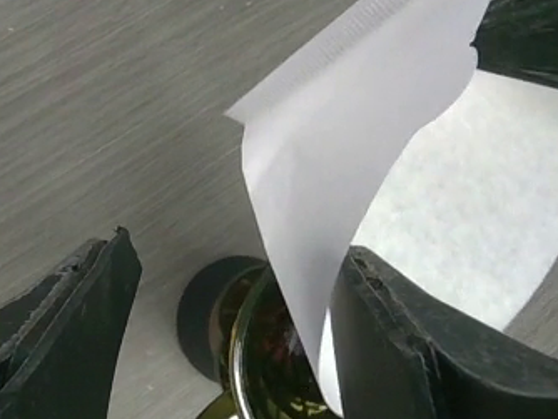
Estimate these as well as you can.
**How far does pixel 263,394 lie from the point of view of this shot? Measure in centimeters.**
28.2 cm

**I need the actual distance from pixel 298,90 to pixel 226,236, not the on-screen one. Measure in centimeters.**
30.0 cm

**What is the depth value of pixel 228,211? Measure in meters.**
0.475 m

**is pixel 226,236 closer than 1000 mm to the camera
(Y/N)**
Y

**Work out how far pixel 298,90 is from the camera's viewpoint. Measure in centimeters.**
18.0 cm

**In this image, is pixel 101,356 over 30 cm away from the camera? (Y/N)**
N

